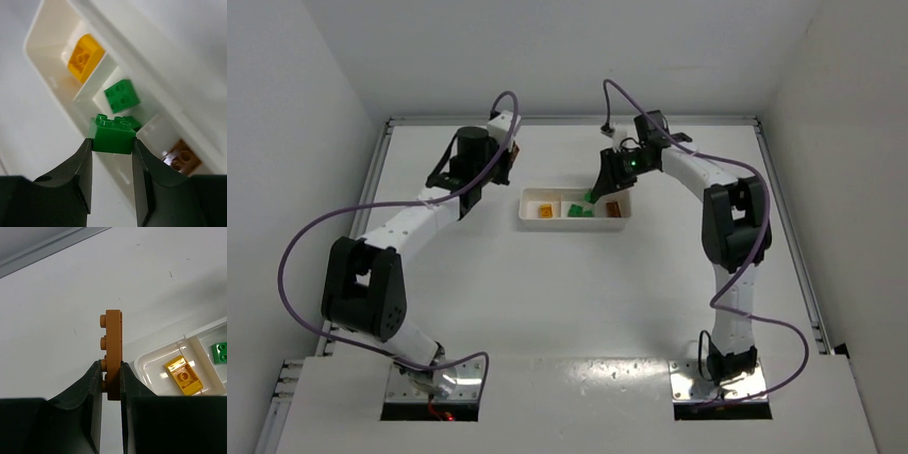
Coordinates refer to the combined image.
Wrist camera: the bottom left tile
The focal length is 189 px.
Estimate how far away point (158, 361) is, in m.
0.315
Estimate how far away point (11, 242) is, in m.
0.382
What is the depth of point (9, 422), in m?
0.032
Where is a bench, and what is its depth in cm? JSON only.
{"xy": [37, 323], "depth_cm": 35.2}
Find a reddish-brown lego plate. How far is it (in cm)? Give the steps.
Pixel: (113, 331)
Endpoints: (111, 310), (111, 400)
Apparent size = 400 - 310 = 90 px
True size ≈ 6.1 cm
Depth = focal length * true size / apparent size = 189 * 6.1 / 90 = 12.8 cm
